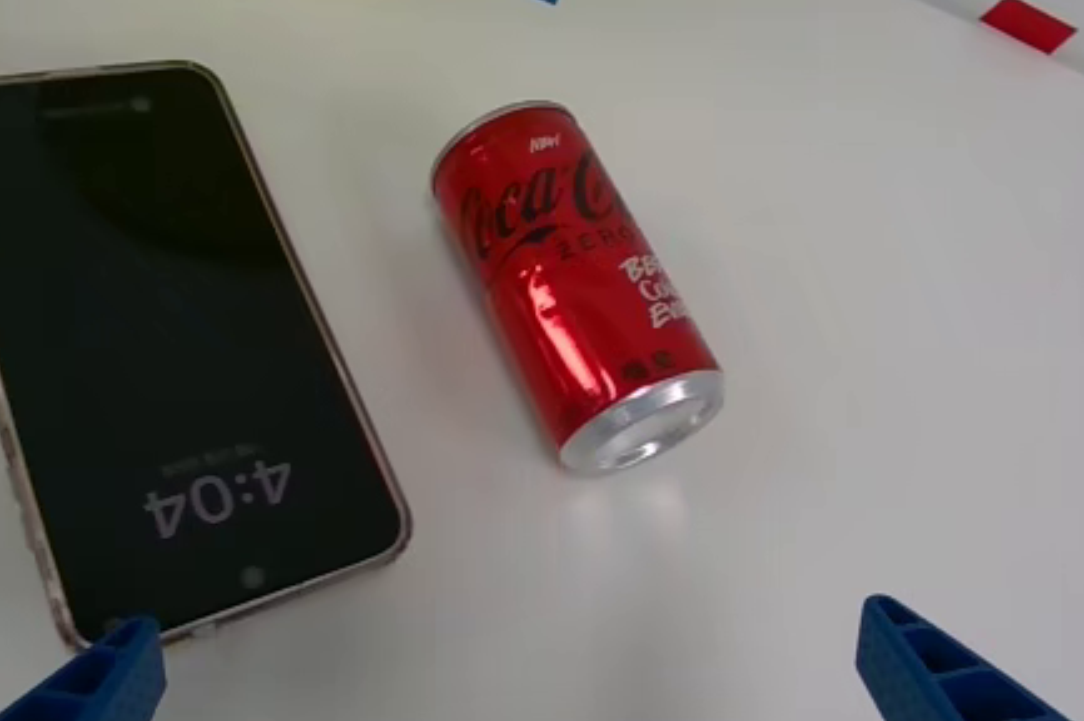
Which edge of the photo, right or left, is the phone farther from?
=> Right
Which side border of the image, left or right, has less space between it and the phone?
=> Left
